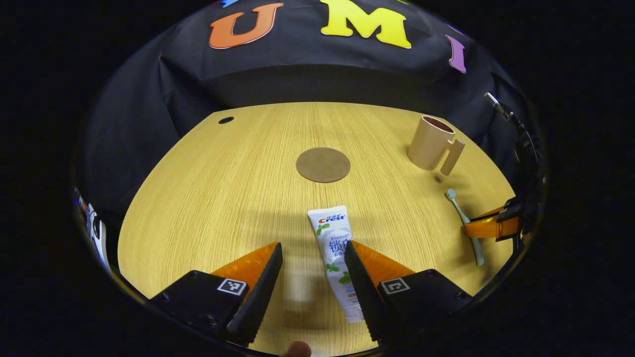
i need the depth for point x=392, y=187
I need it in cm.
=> 22.8
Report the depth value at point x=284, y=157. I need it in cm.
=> 28.1
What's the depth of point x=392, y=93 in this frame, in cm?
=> 48.7
